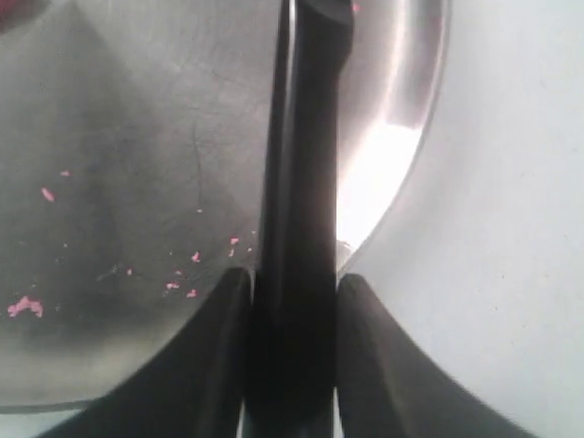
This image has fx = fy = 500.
how far is it point x=496, y=167 to the black knife at x=307, y=130
Answer in inches. A rough figure will do.

I'd say 6in.

Depth reading at the black knife at x=307, y=130 (inches)? A rough figure will do.

I'd say 5in.

Which one's nearer, point x=553, y=433 or point x=282, y=285?

Point x=282, y=285 is closer to the camera.

how far away is point x=416, y=290 from the camera in this shot
Answer in inches. A rough figure will do.

The camera is 9in from point x=416, y=290.

What's the distance to point x=496, y=167 from the camera position (inches)? A rough figure will do.

About 9in from the camera.

How far is point x=177, y=135 located from point x=367, y=94 (inches)? A rough figure will do.

About 3in, straight-line.

Is point x=367, y=94 at a shallower depth than point x=88, y=223? Return a boolean.

False

Estimate the true distance between point x=88, y=223 and point x=416, y=290. Answer in inches. A rough figure will do.

approx 6in

